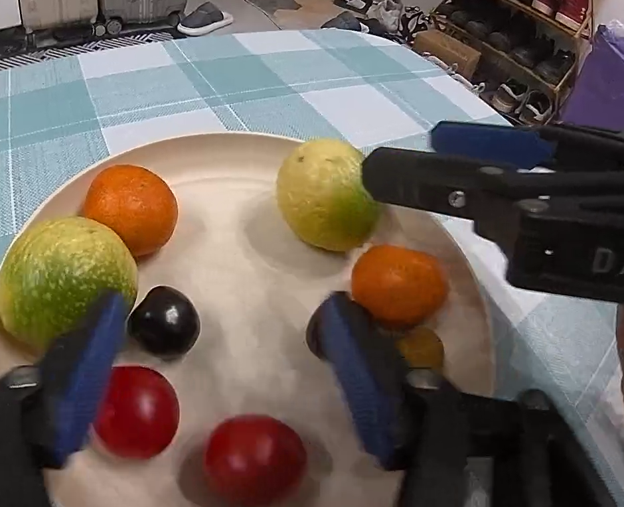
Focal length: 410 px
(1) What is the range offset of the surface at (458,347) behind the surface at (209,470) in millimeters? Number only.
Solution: 54
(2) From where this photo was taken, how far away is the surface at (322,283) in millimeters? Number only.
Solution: 211
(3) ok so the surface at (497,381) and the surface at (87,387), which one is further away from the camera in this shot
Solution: surface at (497,381)
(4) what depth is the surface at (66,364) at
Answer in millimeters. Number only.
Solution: 74
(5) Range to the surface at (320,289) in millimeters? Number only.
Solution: 208
